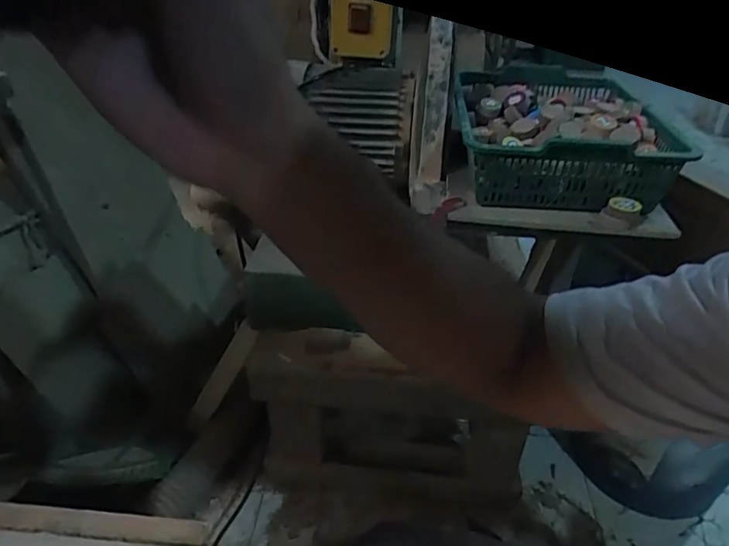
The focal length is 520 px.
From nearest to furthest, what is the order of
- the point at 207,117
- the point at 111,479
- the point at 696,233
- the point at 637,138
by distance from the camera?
the point at 207,117, the point at 637,138, the point at 696,233, the point at 111,479

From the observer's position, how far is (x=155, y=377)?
1007mm

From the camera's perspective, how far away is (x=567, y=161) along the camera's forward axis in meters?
0.52

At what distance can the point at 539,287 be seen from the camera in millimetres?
842

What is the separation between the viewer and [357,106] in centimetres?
70.0

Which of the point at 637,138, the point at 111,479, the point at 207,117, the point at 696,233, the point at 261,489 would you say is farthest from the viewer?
the point at 261,489

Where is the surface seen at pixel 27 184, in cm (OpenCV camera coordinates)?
(-58.1, -15.3, 89.2)

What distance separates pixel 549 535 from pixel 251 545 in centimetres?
50.9

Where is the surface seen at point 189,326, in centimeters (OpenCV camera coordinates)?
(-36.3, 11.2, 107.7)

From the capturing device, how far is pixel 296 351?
78.7cm

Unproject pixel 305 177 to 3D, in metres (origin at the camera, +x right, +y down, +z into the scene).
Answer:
(-0.025, -0.040, 0.218)

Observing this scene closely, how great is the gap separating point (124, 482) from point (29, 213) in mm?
493

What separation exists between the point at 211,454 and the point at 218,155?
33.51 inches

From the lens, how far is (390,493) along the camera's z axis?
0.89 m

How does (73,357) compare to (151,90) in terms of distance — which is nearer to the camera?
(151,90)

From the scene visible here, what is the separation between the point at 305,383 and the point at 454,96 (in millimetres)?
446

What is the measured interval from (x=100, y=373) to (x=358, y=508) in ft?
1.73

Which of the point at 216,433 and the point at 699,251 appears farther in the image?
the point at 216,433

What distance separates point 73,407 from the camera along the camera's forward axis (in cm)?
91.6

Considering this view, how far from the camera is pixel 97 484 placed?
846mm

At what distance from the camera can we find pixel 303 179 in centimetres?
21.8

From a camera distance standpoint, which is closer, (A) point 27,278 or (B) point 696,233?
(B) point 696,233

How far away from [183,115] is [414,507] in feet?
2.78
